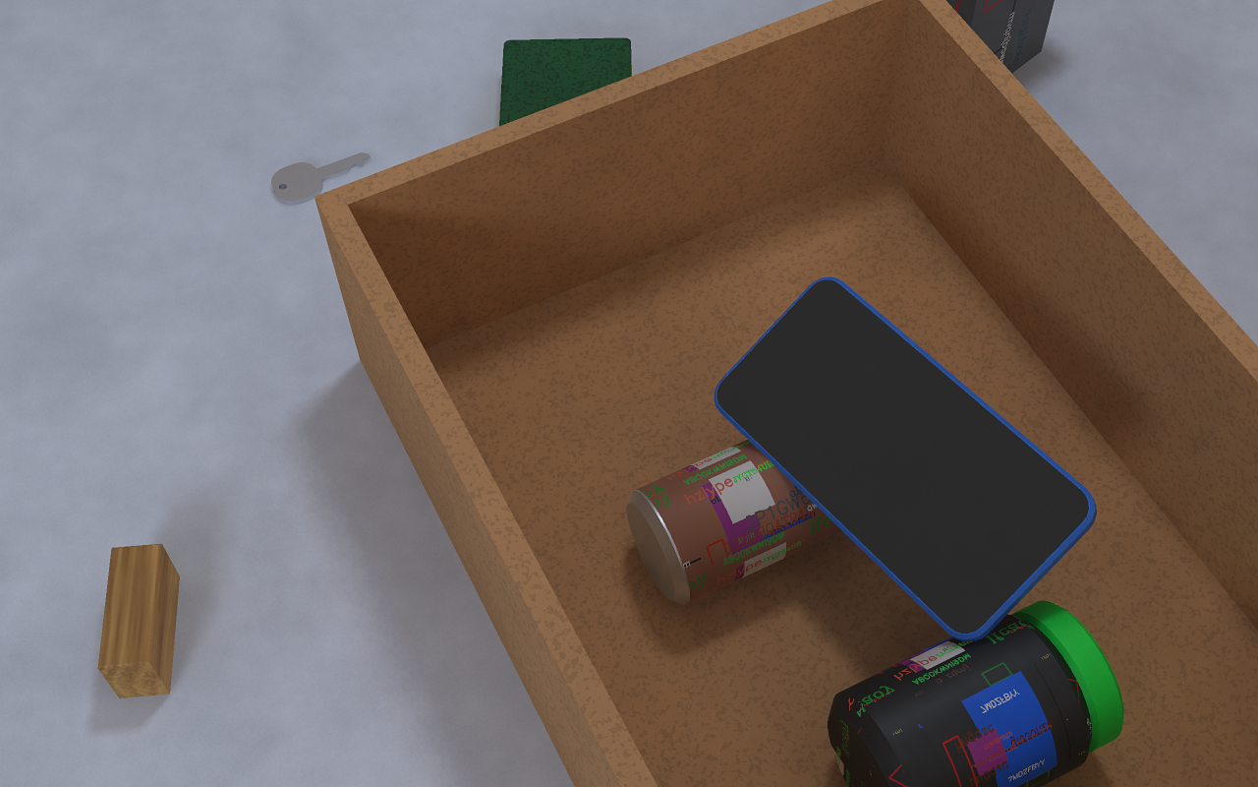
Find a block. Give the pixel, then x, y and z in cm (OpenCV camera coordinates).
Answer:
(140, 621), at (-20.3, 9.5, 66.6)

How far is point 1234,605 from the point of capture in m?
0.691

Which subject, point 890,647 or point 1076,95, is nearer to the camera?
point 890,647

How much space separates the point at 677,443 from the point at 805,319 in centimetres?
9.5

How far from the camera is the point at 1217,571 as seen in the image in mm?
695

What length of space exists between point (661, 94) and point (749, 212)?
0.390 ft

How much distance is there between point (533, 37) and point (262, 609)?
1.211 ft

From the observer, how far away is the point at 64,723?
2.216ft

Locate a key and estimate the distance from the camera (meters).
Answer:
(311,178), 0.839 meters

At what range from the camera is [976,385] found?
75.7 cm

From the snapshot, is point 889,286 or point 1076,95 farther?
point 1076,95

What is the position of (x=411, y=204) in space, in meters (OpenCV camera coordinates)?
(-0.094, -0.082, 0.693)

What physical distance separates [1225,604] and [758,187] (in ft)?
0.970

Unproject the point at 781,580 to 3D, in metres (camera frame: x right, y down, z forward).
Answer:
(0.067, 0.082, 0.702)

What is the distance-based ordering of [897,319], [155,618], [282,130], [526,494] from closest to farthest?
[155,618] → [526,494] → [897,319] → [282,130]

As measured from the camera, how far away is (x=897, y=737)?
1.940 ft

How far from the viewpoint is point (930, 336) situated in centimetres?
77.4

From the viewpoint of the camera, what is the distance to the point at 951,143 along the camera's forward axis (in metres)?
0.761

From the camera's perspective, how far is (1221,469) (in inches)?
26.03
